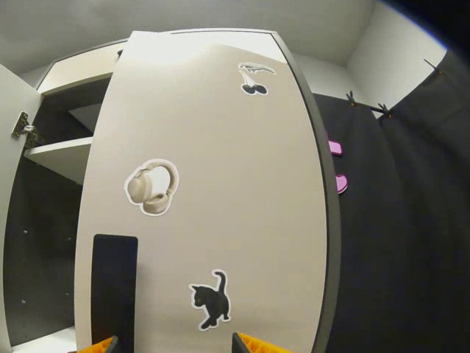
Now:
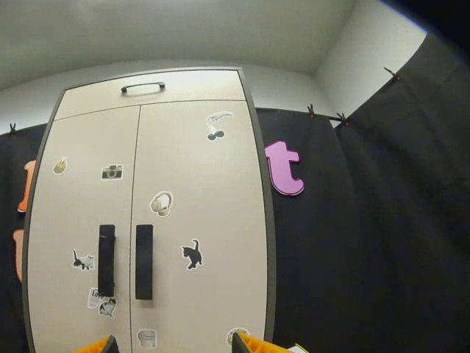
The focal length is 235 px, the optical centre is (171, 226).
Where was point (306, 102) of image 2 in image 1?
[343, 90]
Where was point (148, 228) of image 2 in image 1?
[132, 243]
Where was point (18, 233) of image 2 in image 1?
hidden
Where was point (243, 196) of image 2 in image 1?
[295, 194]
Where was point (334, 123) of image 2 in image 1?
[376, 114]
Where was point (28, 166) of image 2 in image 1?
hidden
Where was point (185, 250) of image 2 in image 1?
[194, 282]
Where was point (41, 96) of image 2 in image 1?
hidden
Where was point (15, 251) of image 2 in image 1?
hidden
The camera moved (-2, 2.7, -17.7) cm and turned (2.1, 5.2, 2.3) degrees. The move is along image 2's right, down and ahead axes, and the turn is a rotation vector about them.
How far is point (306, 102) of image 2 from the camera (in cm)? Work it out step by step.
In image 1: (343, 90)
Lens distortion: too large to triangulate
Depth by eye ≈ 144.2 cm
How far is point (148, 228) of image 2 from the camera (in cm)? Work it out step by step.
In image 1: (132, 243)
Lens distortion: small
Corrected for the turn = (132, 243) rotated by (-2.1, -5.2, -2.3) degrees = (110, 254)
Disparity in x = 110 - 148 = -38 px
Pixels from centre = 110 - 171 = -61 px
Depth = (focal length · move right - pixels from centre · move ahead) / disparity = (235 · (-2) - (-61) · (-17.7)) / (-38) = (-470 - 1079.7) / (-38) = -1549.7 / (-38) = 40.8 cm
